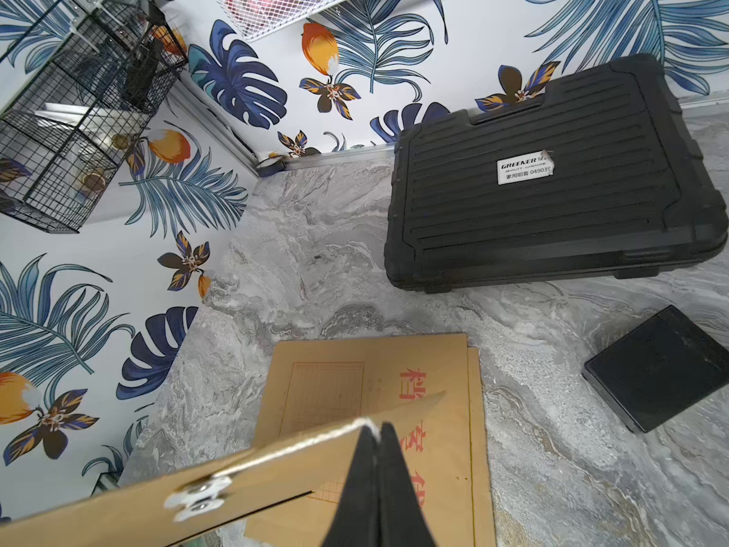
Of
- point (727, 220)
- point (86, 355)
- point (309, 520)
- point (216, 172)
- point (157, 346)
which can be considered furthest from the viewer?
point (216, 172)

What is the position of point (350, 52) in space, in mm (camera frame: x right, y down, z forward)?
(-24, -361, 531)

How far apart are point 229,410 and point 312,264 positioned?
0.29 meters

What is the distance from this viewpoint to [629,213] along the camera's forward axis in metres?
0.32

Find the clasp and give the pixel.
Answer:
(198, 497)

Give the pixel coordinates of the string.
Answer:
(331, 434)

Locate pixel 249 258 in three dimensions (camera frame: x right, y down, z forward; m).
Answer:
(-0.267, -0.033, 0.732)

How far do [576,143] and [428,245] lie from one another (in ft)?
0.75

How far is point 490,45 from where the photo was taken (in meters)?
0.45

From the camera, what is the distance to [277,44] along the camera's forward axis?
1.837 ft

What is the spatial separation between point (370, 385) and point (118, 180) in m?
0.63

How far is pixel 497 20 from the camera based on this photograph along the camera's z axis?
1.369ft

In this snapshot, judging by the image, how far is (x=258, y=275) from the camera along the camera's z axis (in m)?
0.69

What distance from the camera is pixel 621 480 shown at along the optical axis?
0.29 meters

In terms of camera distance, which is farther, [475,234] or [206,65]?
[206,65]

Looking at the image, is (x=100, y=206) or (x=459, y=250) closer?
(x=459, y=250)

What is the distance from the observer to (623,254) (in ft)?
1.04

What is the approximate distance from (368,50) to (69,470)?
90.3 centimetres

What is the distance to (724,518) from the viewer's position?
255 millimetres
